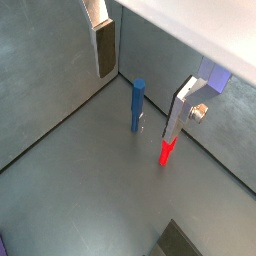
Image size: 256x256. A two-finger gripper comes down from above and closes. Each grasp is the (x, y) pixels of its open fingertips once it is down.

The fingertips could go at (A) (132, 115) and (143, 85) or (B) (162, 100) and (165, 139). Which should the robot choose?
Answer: A

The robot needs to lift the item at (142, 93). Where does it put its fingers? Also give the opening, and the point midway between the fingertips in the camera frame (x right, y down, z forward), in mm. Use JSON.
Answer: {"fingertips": [[126, 98], [149, 101]], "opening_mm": 44, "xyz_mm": [25, -42, 303]}

